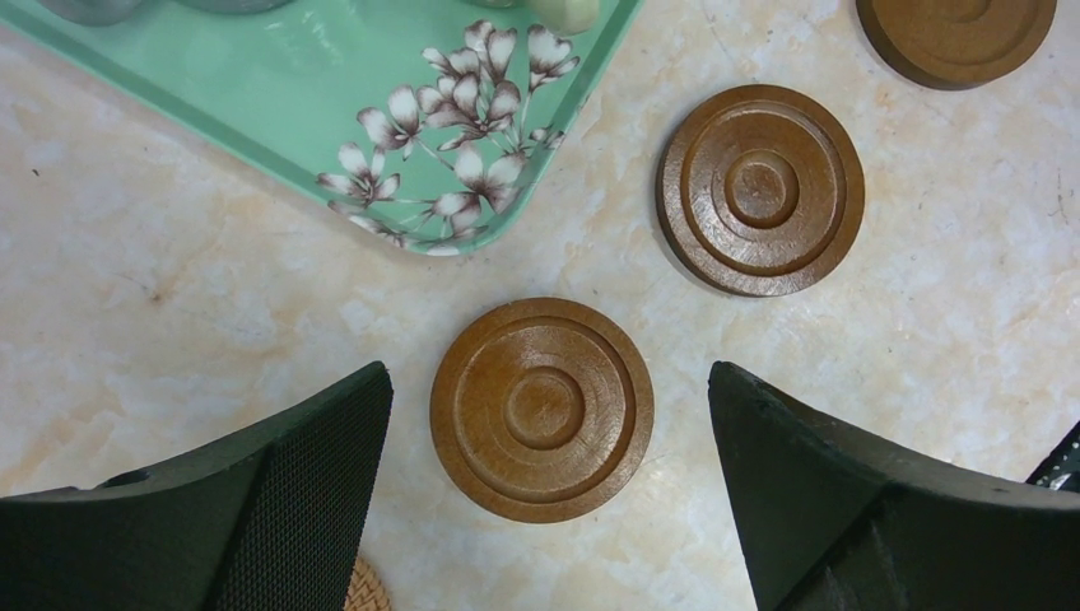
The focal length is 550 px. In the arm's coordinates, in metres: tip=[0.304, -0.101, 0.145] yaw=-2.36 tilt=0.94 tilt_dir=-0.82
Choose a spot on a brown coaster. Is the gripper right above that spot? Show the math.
Brown coaster: pixel (541, 393)
Going straight down, the gripper lands at: (536, 361)
Offset right in the picture ≈ 0.002 m
Offset up in the picture ≈ -0.016 m
Picture right, in the arm's axes = (cos(yaw), sin(yaw)) = (cos(-2.36), sin(-2.36)) = (-0.710, -0.704)
Picture up, in the arm's axes = (-sin(yaw), cos(yaw)) = (0.704, -0.710)
Move = offset right * picture right + offset up * picture up = 0.002 * (-0.710, -0.704) + (-0.016) * (0.704, -0.710) = (-0.013, 0.010) m
Goal = tip + move = (0.304, -0.101) + (-0.013, 0.010) = (0.291, -0.091) m
Distance to move = sqrt((-0.013)^2 + 0.010^2) = 0.016 m
Lined up (within 0.02 m)? 0.016 < 0.02, so yes
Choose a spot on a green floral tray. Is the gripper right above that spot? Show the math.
Green floral tray: pixel (399, 102)
Going straight down, the gripper lands at: (536, 361)
Offset right in the picture ≈ -0.069 m
Offset up in the picture ≈ 0.126 m
Picture right, in the arm's axes = (cos(yaw), sin(yaw)) = (cos(-2.36), sin(-2.36)) = (-0.710, -0.704)
Picture up, in the arm's axes = (-sin(yaw), cos(yaw)) = (0.704, -0.710)
Move = offset right * picture right + offset up * picture up = -0.069 * (-0.710, -0.704) + 0.126 * (0.704, -0.710) = (0.138, -0.041) m
Goal = tip + move = (0.304, -0.101) + (0.138, -0.041) = (0.442, -0.142) m
Distance to move = sqrt(0.138^2 + (-0.041)^2) = 0.144 m
Lined up (within 0.02 m)? 0.144 >= 0.02, so no
